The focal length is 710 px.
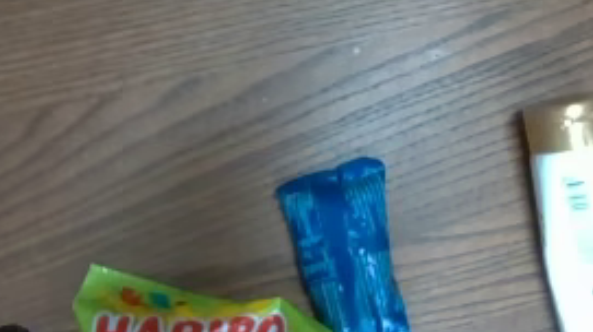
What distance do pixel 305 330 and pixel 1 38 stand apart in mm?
236

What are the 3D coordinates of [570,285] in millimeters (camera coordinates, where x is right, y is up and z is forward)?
(156, -69, 393)

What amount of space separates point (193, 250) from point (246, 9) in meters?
0.142

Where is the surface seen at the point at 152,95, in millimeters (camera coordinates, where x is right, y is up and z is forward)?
(-80, 41, 421)

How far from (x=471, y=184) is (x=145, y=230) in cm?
18.9

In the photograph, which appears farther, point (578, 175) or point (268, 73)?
point (268, 73)

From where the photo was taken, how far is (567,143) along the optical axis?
376 millimetres

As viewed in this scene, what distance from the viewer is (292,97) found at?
42.0 centimetres

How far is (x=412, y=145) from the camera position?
1.371 feet

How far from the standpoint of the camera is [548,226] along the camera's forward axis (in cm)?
39.0

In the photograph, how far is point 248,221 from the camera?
16.54 inches

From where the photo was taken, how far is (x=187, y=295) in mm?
413

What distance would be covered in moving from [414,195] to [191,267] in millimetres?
134

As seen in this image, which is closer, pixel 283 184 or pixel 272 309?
pixel 272 309

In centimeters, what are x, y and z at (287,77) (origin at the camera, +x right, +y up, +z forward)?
(-0.4, 5.2, 42.0)

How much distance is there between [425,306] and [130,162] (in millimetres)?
189

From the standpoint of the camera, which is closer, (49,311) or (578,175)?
(578,175)

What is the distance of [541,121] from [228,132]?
0.179 metres

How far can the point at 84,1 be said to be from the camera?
1.385 feet

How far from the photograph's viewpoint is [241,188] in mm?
420

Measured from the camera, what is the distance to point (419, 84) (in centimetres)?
41.8
